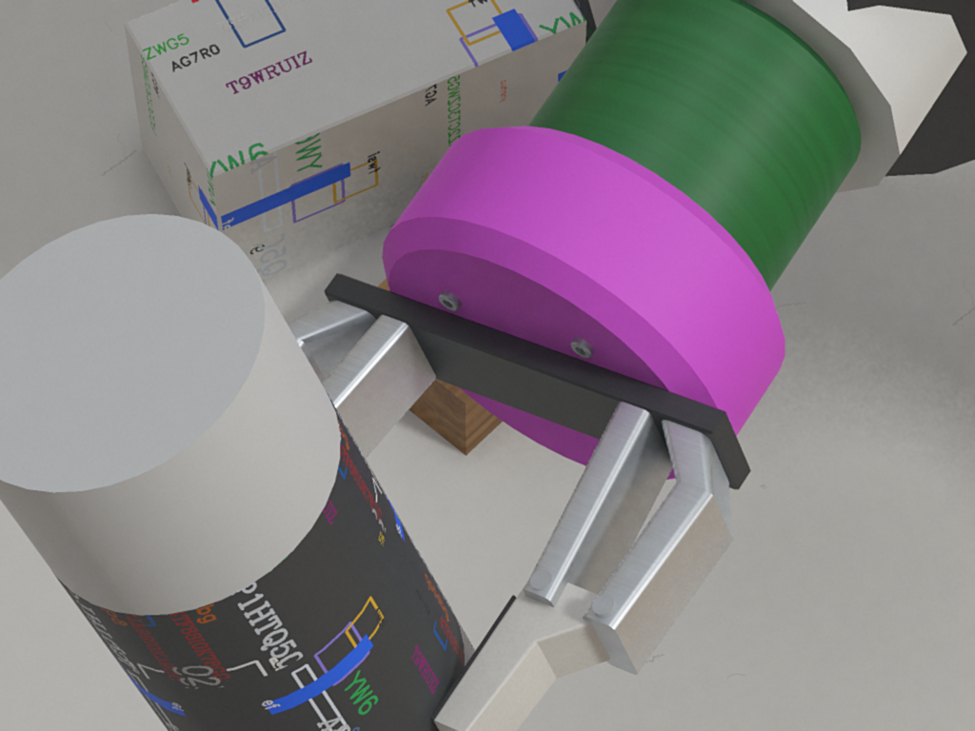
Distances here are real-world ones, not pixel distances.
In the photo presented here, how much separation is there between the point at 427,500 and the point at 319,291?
0.265 feet

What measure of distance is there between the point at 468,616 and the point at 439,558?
2.1cm

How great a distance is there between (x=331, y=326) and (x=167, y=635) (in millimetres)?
128

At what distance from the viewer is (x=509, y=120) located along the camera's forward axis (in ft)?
3.572

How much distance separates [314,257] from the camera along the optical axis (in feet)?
3.603

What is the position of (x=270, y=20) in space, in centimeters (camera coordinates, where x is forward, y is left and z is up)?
(106.3, 6.5, 10.4)

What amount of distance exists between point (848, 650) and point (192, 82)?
0.256 meters

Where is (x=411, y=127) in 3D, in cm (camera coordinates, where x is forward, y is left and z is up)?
(106.5, 2.3, 7.2)

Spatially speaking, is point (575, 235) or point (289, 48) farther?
point (289, 48)

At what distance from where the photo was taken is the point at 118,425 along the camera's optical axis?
0.610 meters

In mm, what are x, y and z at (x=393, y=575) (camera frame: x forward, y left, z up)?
(666, 18, -39)

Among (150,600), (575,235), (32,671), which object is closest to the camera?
(150,600)

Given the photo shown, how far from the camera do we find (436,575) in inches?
41.04

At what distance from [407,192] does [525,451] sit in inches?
3.62

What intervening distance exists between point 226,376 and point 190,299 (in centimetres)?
2.0

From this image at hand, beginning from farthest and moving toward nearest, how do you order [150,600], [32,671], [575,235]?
[32,671]
[575,235]
[150,600]

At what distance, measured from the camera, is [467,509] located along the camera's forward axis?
1.054 metres

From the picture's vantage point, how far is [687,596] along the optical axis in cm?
70.3

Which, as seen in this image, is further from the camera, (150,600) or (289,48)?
(289,48)

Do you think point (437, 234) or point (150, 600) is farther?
point (437, 234)

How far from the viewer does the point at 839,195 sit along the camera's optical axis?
1.111 metres

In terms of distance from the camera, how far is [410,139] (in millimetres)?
1070

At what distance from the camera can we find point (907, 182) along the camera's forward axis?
1114 millimetres
